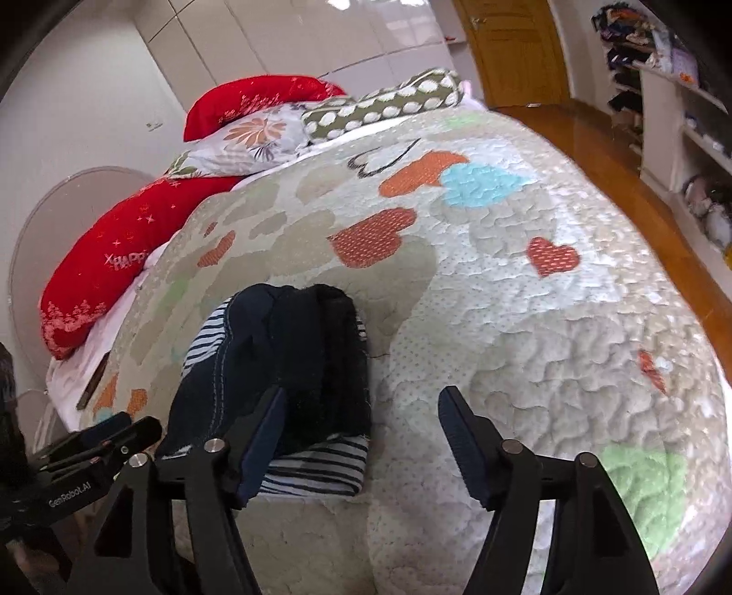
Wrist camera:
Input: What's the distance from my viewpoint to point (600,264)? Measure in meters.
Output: About 0.151 meters
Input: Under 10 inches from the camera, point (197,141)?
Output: No
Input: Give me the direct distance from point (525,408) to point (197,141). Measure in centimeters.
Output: About 97.5 centimeters
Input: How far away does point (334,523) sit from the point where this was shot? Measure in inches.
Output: About 4.7 inches
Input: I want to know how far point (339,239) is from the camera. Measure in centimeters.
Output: About 28.3 centimeters
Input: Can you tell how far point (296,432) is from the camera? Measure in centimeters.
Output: About 12.4 centimeters
